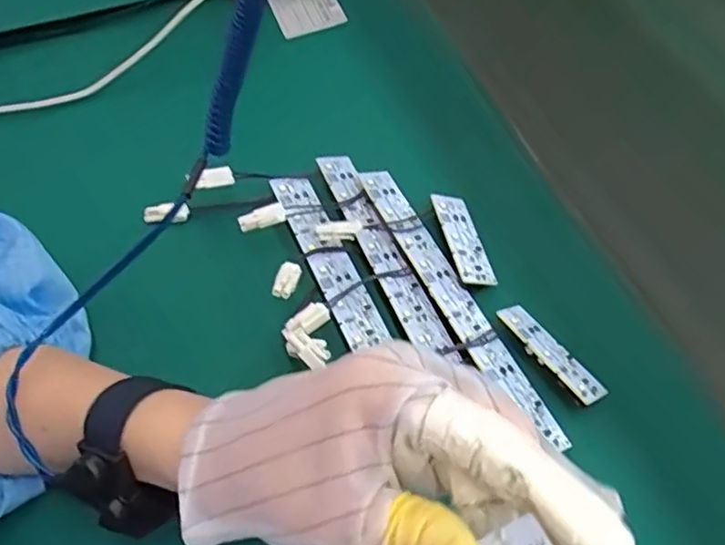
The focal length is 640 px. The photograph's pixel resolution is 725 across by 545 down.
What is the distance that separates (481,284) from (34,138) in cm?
35.1

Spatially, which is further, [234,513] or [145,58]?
[145,58]

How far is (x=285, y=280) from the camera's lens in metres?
0.321

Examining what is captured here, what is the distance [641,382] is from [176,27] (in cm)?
37.6

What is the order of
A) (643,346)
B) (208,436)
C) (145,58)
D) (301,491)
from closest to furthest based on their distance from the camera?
(301,491)
(208,436)
(643,346)
(145,58)

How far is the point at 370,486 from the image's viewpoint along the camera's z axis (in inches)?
7.42

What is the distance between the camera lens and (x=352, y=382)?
19.3cm

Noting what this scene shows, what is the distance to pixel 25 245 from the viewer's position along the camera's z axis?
337 millimetres

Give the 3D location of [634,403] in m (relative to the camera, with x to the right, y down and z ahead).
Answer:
(0.140, 0.067, 0.328)

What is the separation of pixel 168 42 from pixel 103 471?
322 millimetres

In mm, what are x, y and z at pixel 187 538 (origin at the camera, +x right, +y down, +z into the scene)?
(-59, 89, 213)

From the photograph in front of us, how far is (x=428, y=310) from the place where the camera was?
13.87 inches

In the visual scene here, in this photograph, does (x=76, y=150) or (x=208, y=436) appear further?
(x=76, y=150)

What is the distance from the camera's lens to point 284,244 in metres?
0.382

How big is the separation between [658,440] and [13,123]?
1.528 feet

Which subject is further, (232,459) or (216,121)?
(216,121)

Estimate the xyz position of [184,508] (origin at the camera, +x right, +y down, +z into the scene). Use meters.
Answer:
(-0.060, 0.079, 0.213)

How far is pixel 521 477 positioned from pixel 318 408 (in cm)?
6.3

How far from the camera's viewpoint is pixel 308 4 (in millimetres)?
505

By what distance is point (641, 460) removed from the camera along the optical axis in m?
0.314

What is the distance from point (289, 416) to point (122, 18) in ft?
1.346

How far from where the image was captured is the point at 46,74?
524 millimetres

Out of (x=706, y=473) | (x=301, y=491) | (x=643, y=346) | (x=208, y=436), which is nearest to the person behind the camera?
(x=301, y=491)
